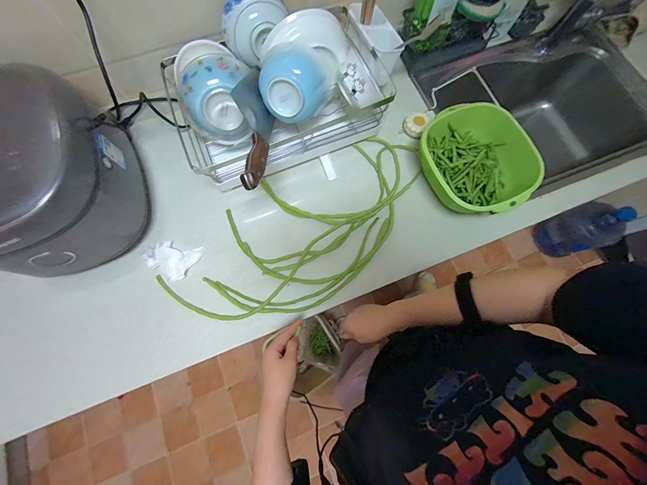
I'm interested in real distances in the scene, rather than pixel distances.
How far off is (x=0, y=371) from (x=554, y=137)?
62.87 inches

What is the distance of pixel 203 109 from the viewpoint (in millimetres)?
507

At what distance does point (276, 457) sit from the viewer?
1.087ft

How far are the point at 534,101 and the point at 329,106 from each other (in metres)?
0.73

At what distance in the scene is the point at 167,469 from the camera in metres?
1.04

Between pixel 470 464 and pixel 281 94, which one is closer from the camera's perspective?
pixel 470 464

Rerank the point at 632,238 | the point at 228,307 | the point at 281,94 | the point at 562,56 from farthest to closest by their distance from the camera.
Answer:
the point at 632,238 > the point at 562,56 > the point at 228,307 > the point at 281,94

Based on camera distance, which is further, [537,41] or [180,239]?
[537,41]

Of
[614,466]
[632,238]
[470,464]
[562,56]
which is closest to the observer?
[614,466]

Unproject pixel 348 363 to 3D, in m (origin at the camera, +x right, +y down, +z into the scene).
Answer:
(0.061, 0.292, 0.657)

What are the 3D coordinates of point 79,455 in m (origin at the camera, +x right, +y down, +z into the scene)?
(-0.983, 0.855, 1.094)

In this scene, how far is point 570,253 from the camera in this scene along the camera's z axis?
1273 millimetres

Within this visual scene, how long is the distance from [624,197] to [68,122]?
5.415 feet

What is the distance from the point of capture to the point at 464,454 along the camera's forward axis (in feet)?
0.69

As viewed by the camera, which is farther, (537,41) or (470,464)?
(537,41)

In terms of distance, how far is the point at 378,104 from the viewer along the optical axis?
21.11 inches

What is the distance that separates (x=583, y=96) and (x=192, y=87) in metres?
1.05

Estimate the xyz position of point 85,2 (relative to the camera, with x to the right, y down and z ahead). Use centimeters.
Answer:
(-38.9, -39.4, 44.5)

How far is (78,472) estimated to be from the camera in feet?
3.51

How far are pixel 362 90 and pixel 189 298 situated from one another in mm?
526

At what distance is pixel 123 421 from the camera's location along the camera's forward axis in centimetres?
105.3

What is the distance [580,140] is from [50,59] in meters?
1.35

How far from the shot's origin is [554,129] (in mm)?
900
